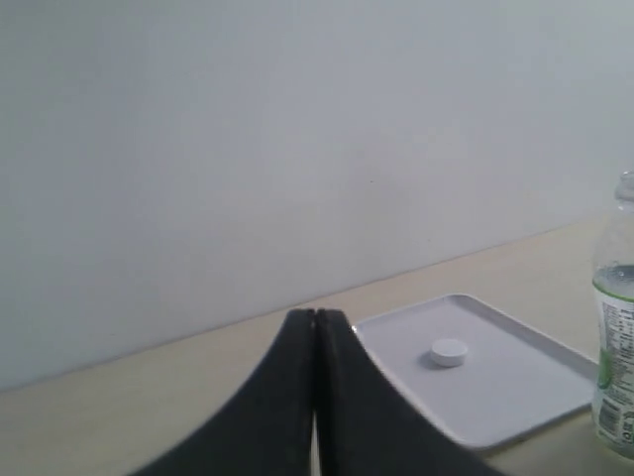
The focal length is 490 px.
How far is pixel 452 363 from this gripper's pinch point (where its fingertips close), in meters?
0.476

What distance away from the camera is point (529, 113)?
806 mm

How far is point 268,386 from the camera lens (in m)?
0.081

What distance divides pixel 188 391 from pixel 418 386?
0.859 ft

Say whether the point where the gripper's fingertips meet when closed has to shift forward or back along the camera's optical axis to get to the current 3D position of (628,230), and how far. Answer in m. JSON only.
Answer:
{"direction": "forward", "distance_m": 0.237}

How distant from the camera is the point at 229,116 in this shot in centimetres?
63.0

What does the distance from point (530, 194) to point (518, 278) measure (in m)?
0.183

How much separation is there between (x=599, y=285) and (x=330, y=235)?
407 millimetres

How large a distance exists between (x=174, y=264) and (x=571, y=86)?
69.3 centimetres

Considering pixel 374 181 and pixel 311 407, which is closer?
pixel 311 407

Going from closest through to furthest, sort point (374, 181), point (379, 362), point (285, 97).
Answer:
point (379, 362) → point (285, 97) → point (374, 181)

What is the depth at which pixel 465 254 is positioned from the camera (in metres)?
0.840

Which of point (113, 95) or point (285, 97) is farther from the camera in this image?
point (285, 97)

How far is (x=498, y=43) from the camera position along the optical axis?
74.7cm

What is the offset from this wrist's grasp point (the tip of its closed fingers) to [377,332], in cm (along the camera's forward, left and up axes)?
(52.1, -8.1, -12.1)

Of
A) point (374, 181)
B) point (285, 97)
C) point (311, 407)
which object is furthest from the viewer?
point (374, 181)

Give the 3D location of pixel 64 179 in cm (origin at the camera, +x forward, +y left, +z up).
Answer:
(58.3, 29.6, 4.3)

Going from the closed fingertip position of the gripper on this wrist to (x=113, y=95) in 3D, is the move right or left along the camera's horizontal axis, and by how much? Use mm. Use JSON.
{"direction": "left", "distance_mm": 238}

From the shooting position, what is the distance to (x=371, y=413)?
0.244ft

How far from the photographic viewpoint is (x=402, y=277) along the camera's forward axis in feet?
2.613

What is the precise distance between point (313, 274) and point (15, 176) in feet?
1.332

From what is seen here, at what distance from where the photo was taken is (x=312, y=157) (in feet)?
2.251

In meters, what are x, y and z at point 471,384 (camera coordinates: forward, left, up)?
(0.514, -0.163, -0.175)

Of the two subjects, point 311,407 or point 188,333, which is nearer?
point 311,407

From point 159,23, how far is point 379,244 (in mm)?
436

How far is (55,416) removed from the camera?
0.559 metres

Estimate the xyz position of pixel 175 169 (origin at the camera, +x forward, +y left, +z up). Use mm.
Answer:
(625, 178, 60)
